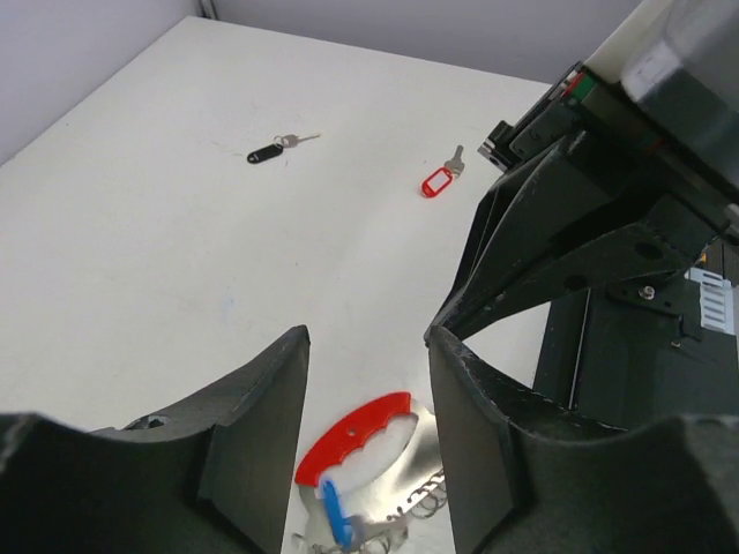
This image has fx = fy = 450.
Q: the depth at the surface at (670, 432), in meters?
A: 0.036
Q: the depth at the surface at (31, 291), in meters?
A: 0.468
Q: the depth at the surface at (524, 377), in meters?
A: 0.407
